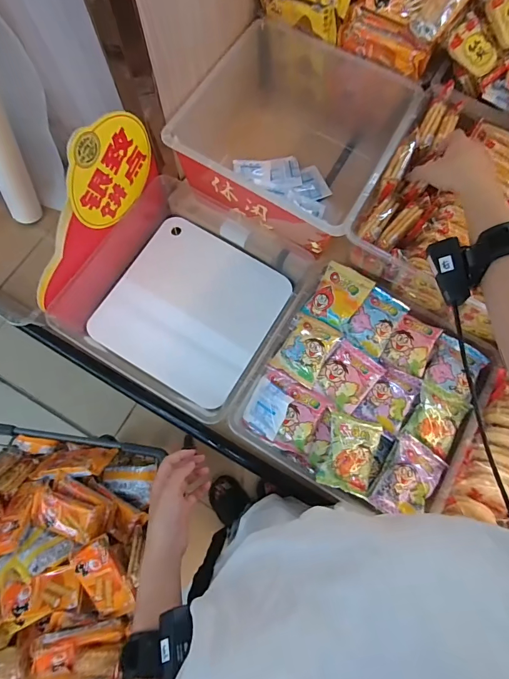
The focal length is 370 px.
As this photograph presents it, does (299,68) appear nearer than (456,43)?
No

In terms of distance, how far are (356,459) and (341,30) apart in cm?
63.4

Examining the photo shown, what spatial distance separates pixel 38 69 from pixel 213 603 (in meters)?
0.725

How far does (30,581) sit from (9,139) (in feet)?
2.303

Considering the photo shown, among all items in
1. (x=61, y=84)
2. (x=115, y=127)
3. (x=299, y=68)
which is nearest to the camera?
(x=115, y=127)

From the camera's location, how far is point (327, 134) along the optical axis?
69.7cm

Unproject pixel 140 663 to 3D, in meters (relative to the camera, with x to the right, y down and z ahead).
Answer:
(-0.110, 0.313, 0.357)

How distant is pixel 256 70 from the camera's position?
657 mm

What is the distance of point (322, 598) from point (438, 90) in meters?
0.659

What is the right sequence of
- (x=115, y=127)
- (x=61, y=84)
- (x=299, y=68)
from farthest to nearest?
1. (x=299, y=68)
2. (x=61, y=84)
3. (x=115, y=127)

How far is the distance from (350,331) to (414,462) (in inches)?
7.91

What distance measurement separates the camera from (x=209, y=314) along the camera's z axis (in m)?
0.630

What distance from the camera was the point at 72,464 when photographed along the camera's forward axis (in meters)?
0.641

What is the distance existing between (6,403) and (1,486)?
77.2 cm

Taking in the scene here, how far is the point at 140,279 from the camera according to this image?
639 mm

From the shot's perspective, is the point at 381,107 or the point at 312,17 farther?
the point at 381,107

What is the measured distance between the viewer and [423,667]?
170mm

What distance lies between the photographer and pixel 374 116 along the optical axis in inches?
25.49

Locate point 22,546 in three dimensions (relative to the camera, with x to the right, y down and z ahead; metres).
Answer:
(-0.374, 0.334, 0.595)

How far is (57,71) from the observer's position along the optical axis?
1.695ft

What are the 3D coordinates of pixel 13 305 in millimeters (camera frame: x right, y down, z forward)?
(-462, -65, 707)

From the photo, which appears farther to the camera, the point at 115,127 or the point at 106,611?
the point at 106,611

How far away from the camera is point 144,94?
1.592ft
